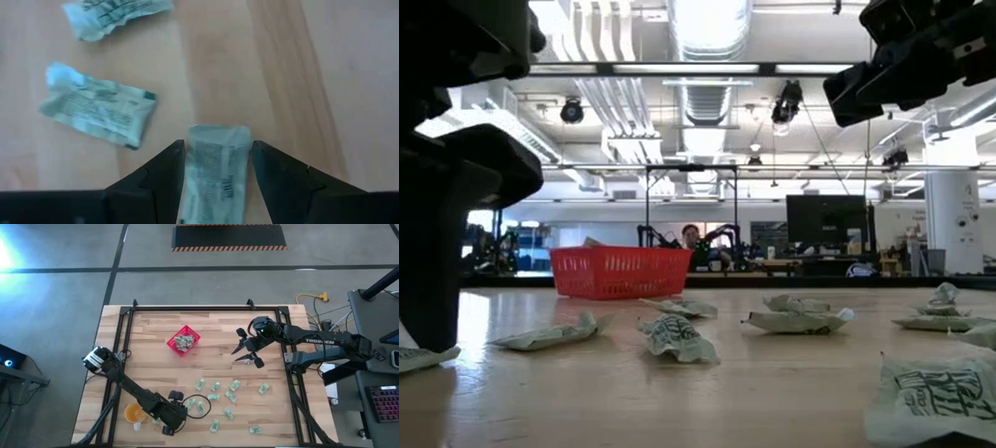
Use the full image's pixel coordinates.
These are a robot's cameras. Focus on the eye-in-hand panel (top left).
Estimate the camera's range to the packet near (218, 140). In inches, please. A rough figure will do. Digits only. 4
